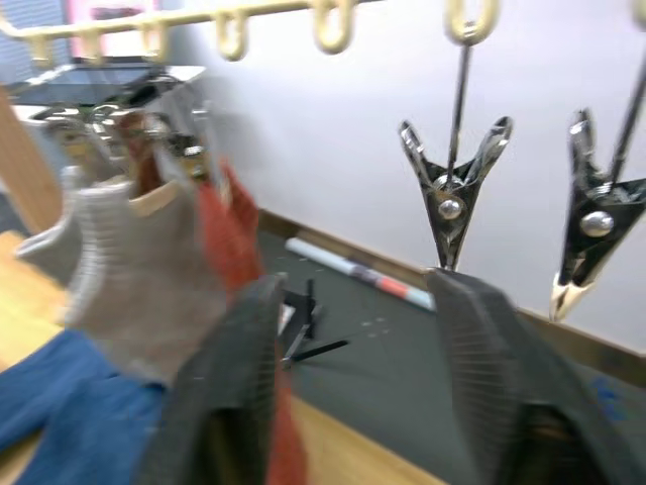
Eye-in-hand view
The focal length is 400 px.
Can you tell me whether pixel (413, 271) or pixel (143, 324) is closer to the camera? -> Pixel (143, 324)
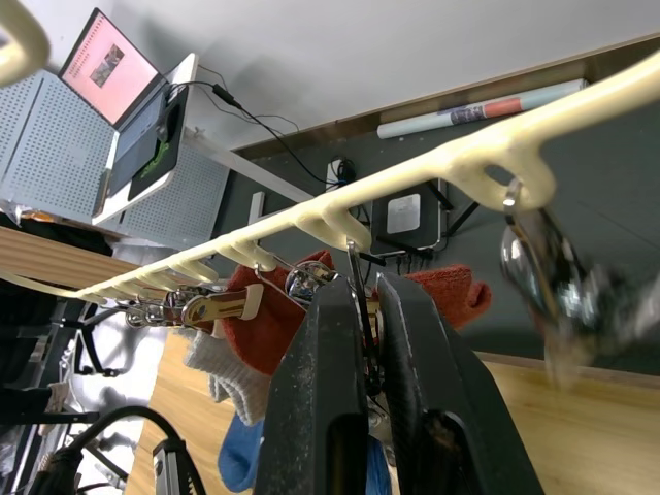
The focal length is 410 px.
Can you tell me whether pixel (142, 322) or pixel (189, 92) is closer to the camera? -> Pixel (142, 322)
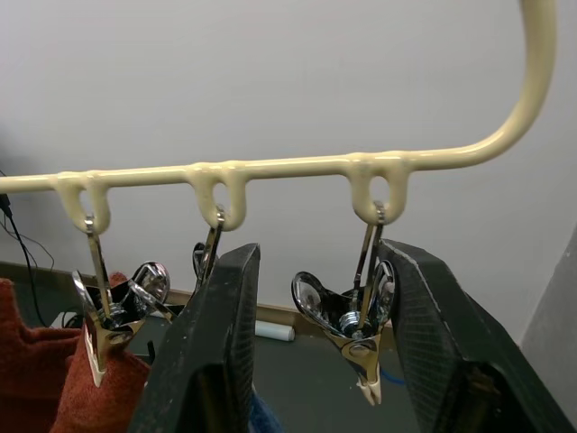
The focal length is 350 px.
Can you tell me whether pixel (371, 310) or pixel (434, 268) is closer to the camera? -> Pixel (434, 268)
